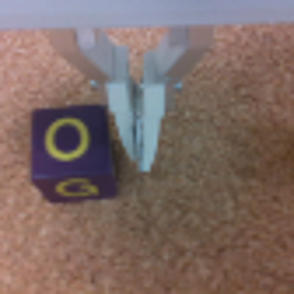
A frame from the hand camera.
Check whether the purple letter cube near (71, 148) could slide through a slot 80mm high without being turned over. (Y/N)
Y
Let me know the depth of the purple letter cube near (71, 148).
161mm
